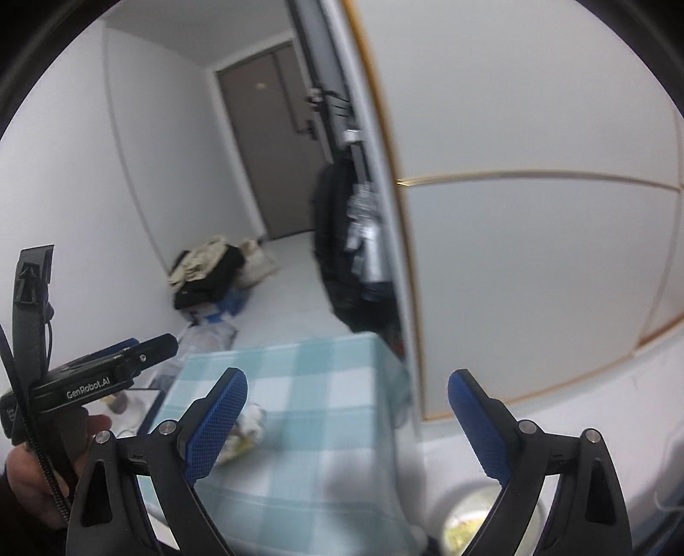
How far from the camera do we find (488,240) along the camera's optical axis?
0.34 meters

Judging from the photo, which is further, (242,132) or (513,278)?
(242,132)

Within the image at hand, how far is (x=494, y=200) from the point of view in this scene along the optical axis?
303 mm

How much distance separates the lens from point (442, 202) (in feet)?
1.03

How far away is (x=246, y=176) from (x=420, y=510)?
2815mm

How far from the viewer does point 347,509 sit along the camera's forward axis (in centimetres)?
23.3

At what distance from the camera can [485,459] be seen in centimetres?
6.8

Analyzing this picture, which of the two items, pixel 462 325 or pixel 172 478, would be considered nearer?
pixel 172 478

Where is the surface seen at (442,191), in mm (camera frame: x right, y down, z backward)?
(121, -136, -306)

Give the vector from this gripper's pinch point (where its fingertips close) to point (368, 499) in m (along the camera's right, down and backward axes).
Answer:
(0.022, 0.197, -0.110)

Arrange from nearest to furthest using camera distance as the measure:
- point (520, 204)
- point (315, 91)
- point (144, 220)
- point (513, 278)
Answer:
1. point (520, 204)
2. point (513, 278)
3. point (315, 91)
4. point (144, 220)

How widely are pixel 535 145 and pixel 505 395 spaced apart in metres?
0.56

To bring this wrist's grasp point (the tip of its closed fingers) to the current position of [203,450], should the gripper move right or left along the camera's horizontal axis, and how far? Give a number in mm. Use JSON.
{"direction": "left", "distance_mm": 50}

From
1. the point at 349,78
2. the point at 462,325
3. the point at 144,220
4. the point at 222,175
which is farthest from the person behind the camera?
the point at 222,175

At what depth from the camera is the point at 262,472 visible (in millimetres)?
294

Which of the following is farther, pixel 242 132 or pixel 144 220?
pixel 242 132

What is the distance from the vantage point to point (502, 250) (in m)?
0.34

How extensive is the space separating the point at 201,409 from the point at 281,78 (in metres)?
2.74

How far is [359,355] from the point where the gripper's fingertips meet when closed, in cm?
31.8

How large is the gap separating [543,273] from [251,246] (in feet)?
5.88

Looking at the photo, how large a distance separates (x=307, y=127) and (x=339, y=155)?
2.04 metres

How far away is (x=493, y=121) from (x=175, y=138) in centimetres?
208.5

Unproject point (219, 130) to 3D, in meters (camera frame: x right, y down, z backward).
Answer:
(-1.260, -1.622, -1.961)

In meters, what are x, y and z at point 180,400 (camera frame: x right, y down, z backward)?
(-0.348, 0.214, -0.436)

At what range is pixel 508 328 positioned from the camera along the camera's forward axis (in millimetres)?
425

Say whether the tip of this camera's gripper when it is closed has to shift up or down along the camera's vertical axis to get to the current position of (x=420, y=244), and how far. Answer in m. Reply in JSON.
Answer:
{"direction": "up", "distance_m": 0.109}

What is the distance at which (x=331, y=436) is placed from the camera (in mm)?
327
